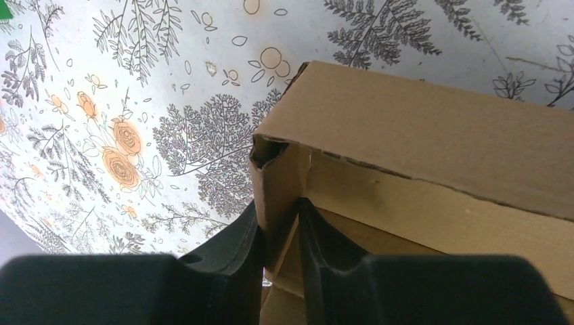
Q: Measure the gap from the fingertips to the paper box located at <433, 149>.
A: ~87 millimetres
